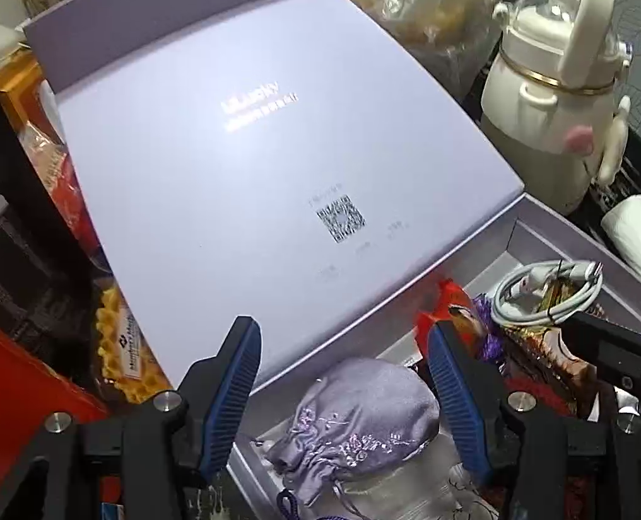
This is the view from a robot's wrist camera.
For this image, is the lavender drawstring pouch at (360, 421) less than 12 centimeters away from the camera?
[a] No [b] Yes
a
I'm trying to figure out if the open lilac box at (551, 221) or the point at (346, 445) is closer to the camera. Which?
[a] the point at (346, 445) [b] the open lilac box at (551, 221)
a
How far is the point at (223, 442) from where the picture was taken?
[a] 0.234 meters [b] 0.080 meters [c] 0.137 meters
b
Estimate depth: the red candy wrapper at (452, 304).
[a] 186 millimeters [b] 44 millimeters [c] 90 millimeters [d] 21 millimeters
a
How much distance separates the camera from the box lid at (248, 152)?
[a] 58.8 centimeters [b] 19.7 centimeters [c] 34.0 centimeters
b
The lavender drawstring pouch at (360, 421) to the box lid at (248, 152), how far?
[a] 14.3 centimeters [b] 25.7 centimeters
a
